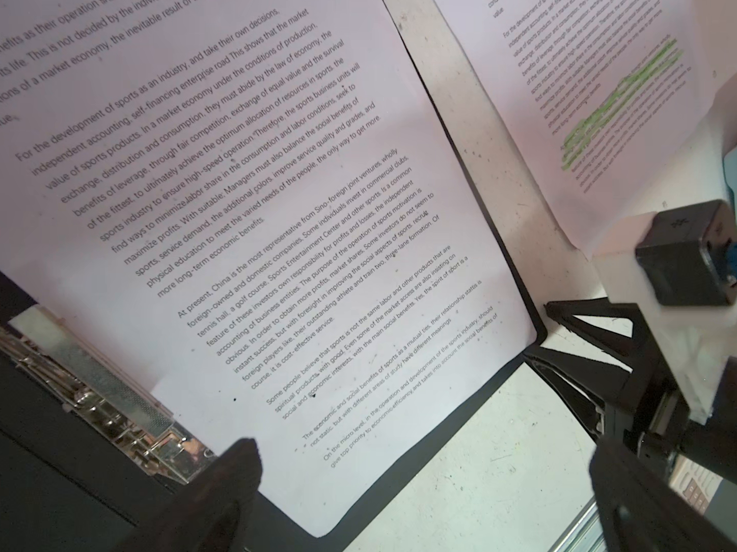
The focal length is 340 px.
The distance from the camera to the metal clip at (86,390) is 0.181 metres.
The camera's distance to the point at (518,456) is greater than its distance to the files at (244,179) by 0.081 metres.
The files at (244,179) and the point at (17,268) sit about 0.097 metres from each other.
